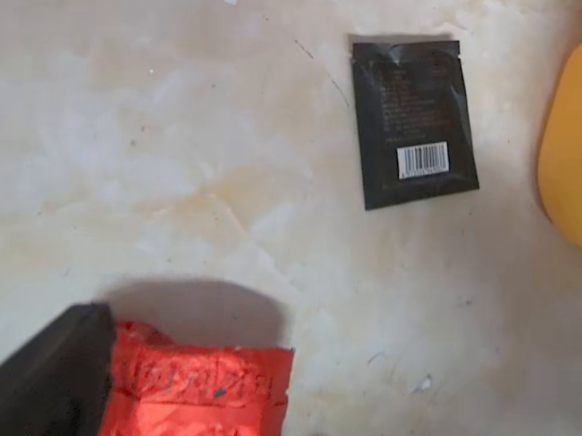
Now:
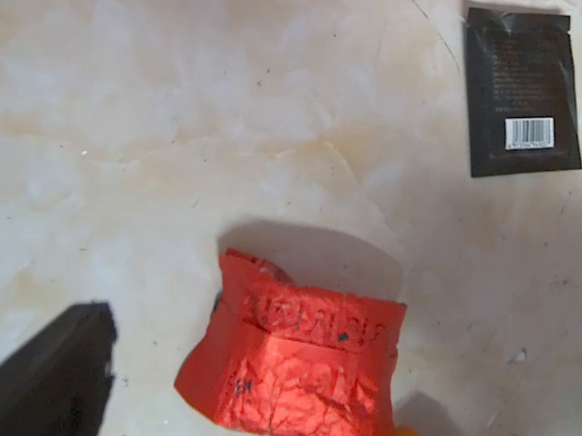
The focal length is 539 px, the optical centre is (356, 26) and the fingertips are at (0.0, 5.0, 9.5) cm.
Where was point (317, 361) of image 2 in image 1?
[192, 421]
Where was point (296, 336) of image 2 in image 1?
[169, 399]
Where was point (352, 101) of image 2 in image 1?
[236, 149]
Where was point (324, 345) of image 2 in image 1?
[199, 404]
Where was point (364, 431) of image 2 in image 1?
out of view
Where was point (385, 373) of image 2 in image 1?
[272, 422]
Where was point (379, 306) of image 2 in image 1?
[260, 355]
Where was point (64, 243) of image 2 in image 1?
out of view
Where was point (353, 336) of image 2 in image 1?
[231, 390]
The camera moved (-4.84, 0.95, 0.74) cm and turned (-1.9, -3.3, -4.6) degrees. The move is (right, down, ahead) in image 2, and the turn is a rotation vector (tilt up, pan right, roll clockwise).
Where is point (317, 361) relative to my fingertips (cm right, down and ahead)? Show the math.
Match in image 1: (192, 421)
Lens distortion: small
With the camera's turn undone = (192, 421) rotated by (1.9, 3.3, 4.6) degrees = (200, 375)
Disparity in x = 200 - 317 = -117 px
Pixels from centre = 200 - 356 = -156 px
Depth = (focal length * move right - pixels from centre * move ahead) / disparity = (539 * (-4.84) - (-156) * 0.74) / (-117) = (-2608.76 - (-115.44)) / (-117) = -2493.32 / (-117) = 21.3 cm
Right of the camera ≈ -1.6 cm
Down from the camera ≈ 12.4 cm
From the fingertips = (right, down, depth) - fingertips = (-1.6, 12.4, 21.3) - (0.0, 5.0, 9.5) = (-1.6, 7.4, 11.8) cm
Would closing now pinch that exact spot? no
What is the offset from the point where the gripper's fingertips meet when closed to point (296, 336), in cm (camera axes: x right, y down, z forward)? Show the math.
Match in image 1: (169, 399)
Lens distortion: small
With the camera's turn undone = (169, 399) rotated by (1.9, 3.3, 4.6) degrees = (179, 352)
Disparity in x = 179 - 296 = -117 px
Pixels from centre = 179 - 356 = -177 px
Depth = (focal length * move right - pixels from centre * move ahead) / disparity = (539 * (-4.84) - (-177) * 0.74) / (-117) = (-2608.76 - (-130.98)) / (-117) = -2477.78 / (-117) = 21.2 cm
Right of the camera ≈ -2.4 cm
Down from the camera ≈ 11.5 cm
From the fingertips = (right, down, depth) - fingertips = (-2.4, 11.5, 21.2) - (0.0, 5.0, 9.5) = (-2.4, 6.5, 11.7) cm
Would closing now pinch that exact spot? no
